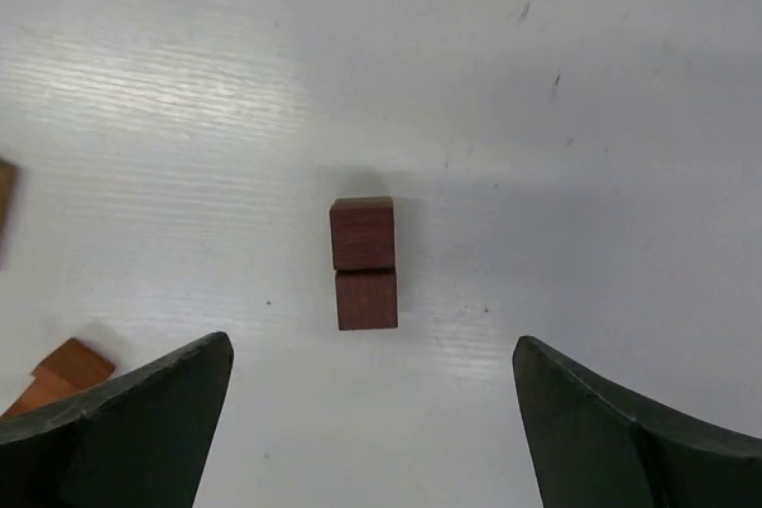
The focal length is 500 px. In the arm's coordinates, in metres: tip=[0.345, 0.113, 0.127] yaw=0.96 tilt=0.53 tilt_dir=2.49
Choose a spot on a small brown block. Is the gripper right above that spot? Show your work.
Small brown block: pixel (362, 223)
Spot straight below the gripper: (373, 258)
Gap right in the picture: about -0.006 m
Gap up in the picture: about 0.017 m
Picture right, in the arm's axes = (cos(yaw), sin(yaw)) = (cos(0.96), sin(0.96)) = (0.574, 0.819)
Picture up, in the arm's axes = (-sin(yaw), cos(yaw)) = (-0.819, 0.574)
Move = gap right * picture right + gap up * picture up = -0.006 * (0.574, 0.819) + 0.017 * (-0.819, 0.574) = (-0.017, 0.005) m
Target = tip + move = (0.345, 0.113) + (-0.017, 0.005) = (0.328, 0.118) m
Distance to move = sqrt((-0.017)^2 + 0.005^2) = 0.018 m
Lined up (within 0.02 m)? 0.018 < 0.02, so yes
